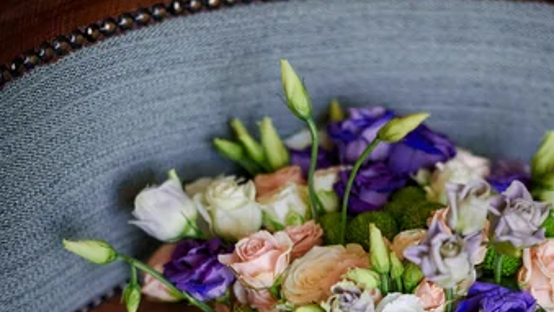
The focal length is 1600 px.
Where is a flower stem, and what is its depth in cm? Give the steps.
Pixel: (350, 185)
Edges: (340, 242), (375, 138)
Span in the image = √((375 - 340)² + (242 - 138)²) = 110 px
Real span ≈ 6.6 cm
Depth = focal length × real span / span in the image = 1600 × 6.6 / 110 = 96.0 cm
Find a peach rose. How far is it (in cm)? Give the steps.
Pixel: (321, 271)
Edges: (283, 294), (361, 247)
Span in the image = √((361 - 283)² + (294 - 247)²) = 91 px
Real span ≈ 5.5 cm
Depth = focal length × real span / span in the image = 1600 × 5.5 / 91 = 96.7 cm
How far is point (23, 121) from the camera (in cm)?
98.4
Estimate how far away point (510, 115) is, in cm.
112.1
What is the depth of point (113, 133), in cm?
104.1
